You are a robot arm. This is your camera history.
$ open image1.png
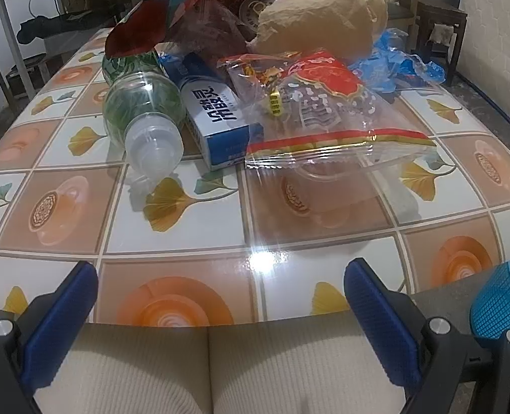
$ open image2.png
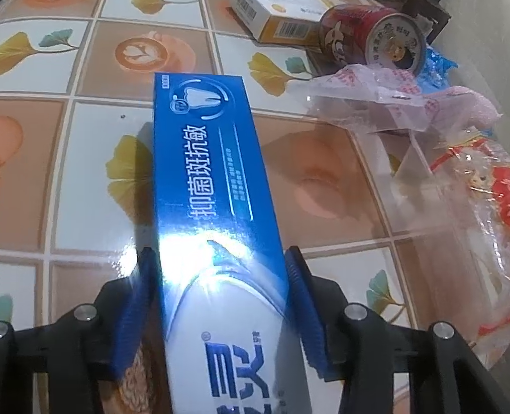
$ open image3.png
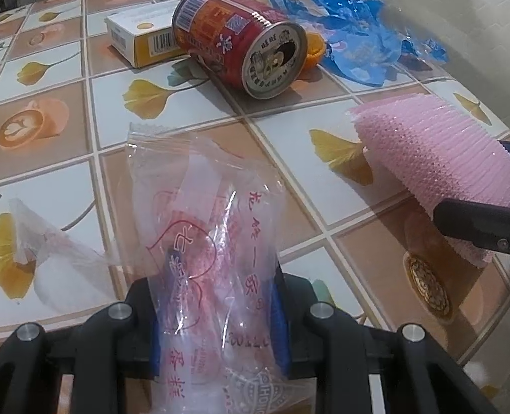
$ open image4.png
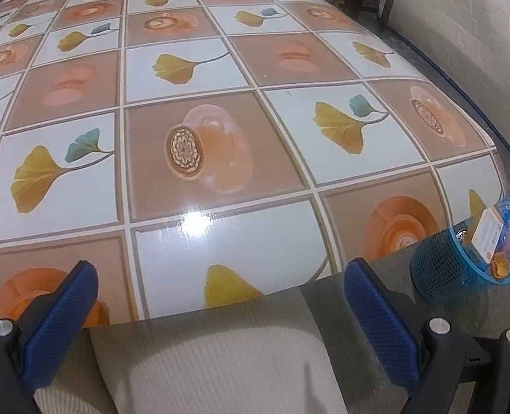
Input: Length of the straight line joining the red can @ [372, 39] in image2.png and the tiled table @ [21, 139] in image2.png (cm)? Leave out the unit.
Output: 23.8
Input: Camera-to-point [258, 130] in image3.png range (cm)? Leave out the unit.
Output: 19.7
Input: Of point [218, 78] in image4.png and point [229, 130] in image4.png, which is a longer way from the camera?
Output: point [218, 78] in image4.png
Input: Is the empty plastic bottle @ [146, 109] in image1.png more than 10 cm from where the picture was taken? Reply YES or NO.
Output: YES
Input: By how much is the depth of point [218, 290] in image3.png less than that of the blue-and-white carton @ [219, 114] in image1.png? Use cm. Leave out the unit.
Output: 14.4
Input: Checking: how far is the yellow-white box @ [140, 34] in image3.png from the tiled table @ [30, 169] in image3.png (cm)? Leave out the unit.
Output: 13.7
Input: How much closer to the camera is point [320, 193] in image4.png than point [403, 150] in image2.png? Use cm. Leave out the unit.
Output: 8.3
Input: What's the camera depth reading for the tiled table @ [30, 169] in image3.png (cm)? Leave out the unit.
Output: 15.3
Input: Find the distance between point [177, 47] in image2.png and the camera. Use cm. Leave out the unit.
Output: 20.9
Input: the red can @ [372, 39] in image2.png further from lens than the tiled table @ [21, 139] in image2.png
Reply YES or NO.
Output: YES
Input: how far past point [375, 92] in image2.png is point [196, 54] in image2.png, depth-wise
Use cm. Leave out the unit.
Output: 5.5
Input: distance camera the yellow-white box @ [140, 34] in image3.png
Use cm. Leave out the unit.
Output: 20.5
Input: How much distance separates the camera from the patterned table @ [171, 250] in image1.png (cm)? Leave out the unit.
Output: 19.1
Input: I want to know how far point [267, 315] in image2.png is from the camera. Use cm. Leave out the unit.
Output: 9.9
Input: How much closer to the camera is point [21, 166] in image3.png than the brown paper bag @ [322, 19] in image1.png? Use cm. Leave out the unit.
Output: 7.6
